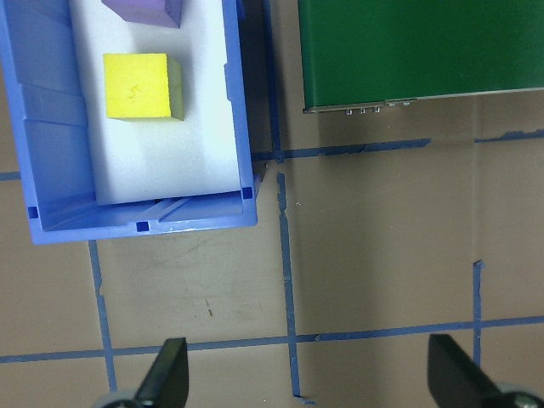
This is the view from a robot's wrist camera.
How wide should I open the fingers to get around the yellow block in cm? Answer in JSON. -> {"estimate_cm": 7.7}
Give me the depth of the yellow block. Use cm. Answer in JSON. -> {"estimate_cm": 37.5}
